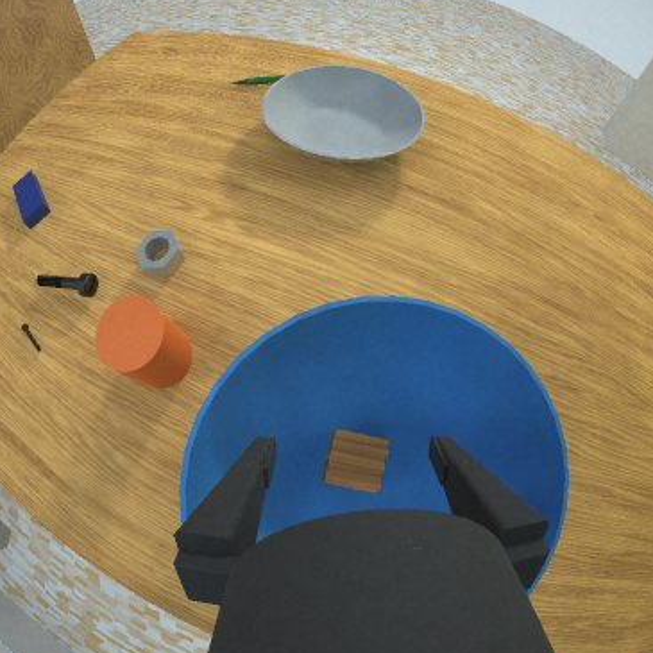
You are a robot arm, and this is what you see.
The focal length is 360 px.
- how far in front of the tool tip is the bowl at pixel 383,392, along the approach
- Approx. 86 mm
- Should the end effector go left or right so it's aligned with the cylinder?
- Left
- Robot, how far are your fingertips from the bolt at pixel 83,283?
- Approx. 230 mm
